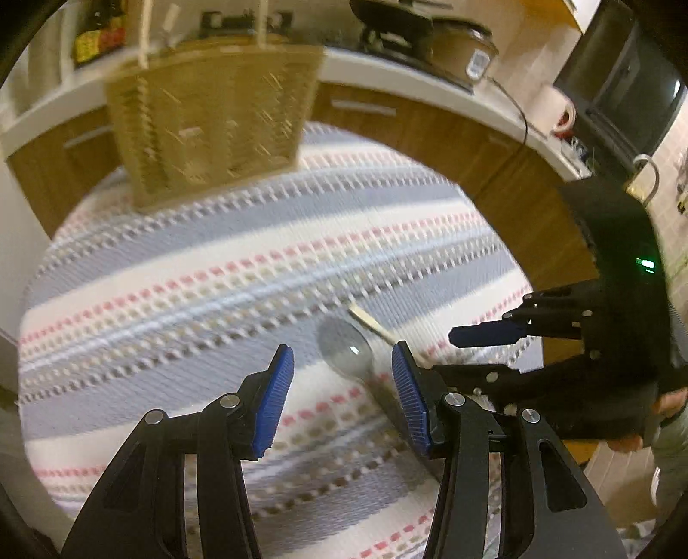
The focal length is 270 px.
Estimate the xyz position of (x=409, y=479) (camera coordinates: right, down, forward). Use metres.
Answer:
(0.048, 0.145, 0.156)

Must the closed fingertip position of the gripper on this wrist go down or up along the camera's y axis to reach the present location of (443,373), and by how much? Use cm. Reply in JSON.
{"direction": "down", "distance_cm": 2.1}

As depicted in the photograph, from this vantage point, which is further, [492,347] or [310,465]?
[492,347]

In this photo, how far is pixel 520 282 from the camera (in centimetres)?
30.4

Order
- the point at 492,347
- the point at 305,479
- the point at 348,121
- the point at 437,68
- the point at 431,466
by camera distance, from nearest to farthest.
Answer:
1. the point at 305,479
2. the point at 431,466
3. the point at 492,347
4. the point at 348,121
5. the point at 437,68

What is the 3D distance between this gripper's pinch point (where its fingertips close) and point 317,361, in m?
0.062

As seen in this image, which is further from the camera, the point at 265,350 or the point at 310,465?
the point at 265,350

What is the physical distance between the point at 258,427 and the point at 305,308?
0.136m

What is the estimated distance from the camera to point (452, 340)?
0.624 feet

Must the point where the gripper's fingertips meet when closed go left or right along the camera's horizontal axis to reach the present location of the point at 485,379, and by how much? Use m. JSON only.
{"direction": "right", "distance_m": 0.080}

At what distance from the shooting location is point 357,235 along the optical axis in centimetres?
25.4

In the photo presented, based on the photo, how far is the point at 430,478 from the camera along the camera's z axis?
158 mm

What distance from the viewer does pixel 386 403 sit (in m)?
0.183

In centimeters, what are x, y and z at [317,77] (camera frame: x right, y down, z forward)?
(-2.4, -18.5, 18.0)

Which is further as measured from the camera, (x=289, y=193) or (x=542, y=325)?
(x=289, y=193)

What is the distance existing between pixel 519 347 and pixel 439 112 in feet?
1.723

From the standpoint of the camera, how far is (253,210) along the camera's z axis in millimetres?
235

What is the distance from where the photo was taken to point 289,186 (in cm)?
26.2

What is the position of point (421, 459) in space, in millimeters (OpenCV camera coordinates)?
(59, 134, 166)

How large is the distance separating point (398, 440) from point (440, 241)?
0.215m

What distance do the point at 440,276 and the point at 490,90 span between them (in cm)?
126.0

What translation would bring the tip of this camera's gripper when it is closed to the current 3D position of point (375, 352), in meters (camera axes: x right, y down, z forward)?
(0.024, 0.017, 0.071)

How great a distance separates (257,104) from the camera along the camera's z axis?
0.571ft

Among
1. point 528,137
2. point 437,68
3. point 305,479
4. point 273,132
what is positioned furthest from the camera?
point 437,68

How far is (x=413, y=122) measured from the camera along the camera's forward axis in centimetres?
49.7

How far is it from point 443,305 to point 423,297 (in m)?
0.023

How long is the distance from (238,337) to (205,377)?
0.039m
